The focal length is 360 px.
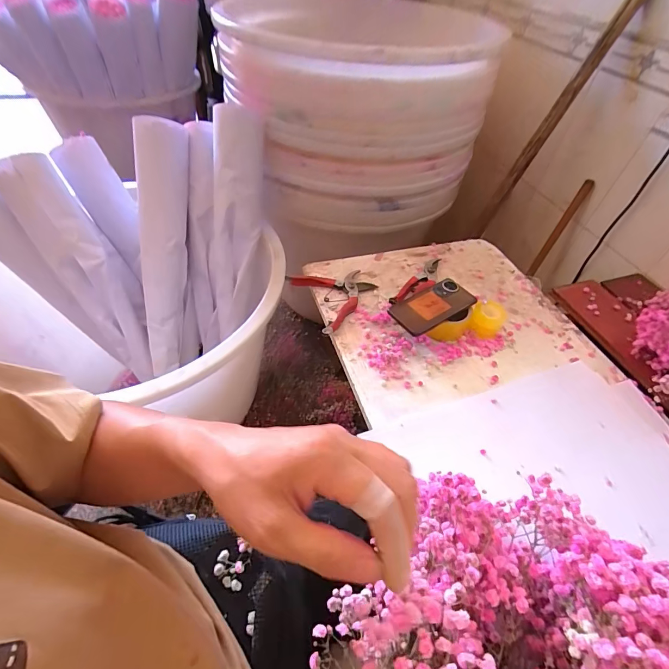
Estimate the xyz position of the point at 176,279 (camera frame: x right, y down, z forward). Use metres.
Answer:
(-0.388, -0.134, 0.885)

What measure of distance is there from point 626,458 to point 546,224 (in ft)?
3.000

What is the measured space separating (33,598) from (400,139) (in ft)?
2.948

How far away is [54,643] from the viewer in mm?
191

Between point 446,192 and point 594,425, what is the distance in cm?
69.2

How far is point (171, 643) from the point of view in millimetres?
258

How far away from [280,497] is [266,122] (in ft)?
2.851

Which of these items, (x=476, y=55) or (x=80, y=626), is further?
(x=476, y=55)

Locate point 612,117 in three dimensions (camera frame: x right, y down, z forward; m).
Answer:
(0.683, -0.532, 0.885)

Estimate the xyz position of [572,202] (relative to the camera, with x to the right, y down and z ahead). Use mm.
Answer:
(652, -363, 988)

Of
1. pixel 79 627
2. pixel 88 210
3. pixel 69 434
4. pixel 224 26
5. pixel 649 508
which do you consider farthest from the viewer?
pixel 88 210

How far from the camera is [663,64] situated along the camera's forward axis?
0.783 meters

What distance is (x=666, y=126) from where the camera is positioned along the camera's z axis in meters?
0.776

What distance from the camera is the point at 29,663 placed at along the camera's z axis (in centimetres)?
17.6

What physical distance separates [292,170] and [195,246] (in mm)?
326

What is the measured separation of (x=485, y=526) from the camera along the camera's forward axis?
321 mm

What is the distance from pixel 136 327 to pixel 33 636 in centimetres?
85.7

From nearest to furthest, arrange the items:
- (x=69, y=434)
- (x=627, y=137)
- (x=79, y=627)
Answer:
(x=79, y=627)
(x=69, y=434)
(x=627, y=137)

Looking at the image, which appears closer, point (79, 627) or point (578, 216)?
point (79, 627)

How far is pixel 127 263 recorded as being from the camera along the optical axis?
97.2 centimetres

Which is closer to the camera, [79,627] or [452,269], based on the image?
[79,627]

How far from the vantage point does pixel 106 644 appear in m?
0.217

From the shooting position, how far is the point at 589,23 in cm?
91.1
